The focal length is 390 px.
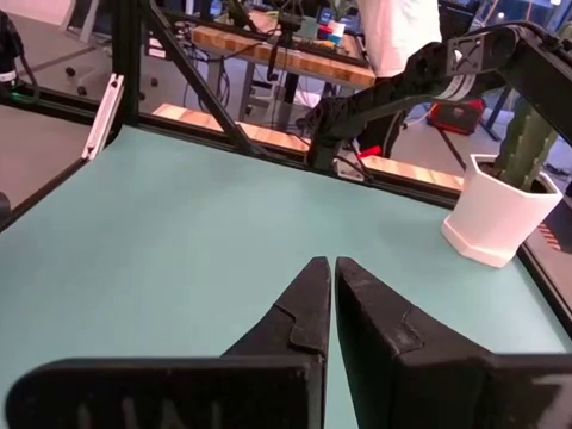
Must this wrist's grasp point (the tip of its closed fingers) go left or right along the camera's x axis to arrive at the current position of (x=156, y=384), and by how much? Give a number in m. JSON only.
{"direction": "left", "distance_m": 0.027}

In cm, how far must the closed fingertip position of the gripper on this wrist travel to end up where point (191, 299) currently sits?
35.4

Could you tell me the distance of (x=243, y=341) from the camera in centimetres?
6.2

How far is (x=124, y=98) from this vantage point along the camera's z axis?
2.344ft

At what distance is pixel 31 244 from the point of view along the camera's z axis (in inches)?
17.96

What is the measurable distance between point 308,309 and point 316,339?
11 millimetres

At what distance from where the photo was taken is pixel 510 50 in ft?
1.139

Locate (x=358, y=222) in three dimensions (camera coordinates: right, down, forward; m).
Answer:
(0.118, 0.013, 0.628)

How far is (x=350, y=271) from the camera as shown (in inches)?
3.69

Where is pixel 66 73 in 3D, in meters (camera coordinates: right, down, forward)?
(-1.741, -1.121, 3.152)

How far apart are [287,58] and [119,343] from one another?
5.294 feet

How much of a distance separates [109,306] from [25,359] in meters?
0.081

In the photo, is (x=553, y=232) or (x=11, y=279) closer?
(x=11, y=279)

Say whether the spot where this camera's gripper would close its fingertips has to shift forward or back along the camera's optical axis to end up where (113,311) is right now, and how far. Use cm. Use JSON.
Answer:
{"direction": "forward", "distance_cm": 29.3}

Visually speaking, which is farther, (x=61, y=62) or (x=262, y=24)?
(x=61, y=62)

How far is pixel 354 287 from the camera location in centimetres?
8.4

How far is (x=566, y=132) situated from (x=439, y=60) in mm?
172

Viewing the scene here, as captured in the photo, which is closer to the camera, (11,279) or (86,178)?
(11,279)

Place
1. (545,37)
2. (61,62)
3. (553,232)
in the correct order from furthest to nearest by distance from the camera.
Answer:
(61,62), (553,232), (545,37)

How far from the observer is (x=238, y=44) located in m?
1.800

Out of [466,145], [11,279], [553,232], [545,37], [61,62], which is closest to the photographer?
[545,37]

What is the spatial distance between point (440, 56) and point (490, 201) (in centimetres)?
24.5

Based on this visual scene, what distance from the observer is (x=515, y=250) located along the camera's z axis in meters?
0.600

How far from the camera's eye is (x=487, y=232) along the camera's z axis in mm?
578

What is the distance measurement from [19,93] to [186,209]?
474mm

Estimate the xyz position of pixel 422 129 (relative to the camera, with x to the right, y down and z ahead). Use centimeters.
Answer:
(135.7, -84.5, 379.3)

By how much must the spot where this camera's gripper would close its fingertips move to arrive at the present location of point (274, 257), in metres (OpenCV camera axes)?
(-0.030, 0.039, 0.408)
